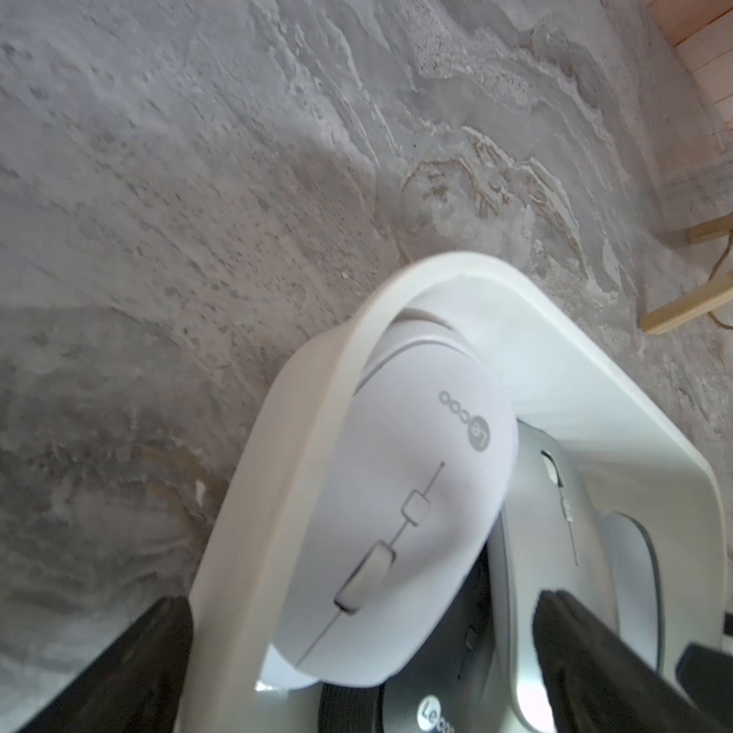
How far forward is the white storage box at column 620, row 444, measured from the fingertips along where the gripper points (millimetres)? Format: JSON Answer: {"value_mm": 82}
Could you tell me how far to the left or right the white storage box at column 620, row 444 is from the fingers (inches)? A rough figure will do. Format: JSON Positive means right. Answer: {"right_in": 4}
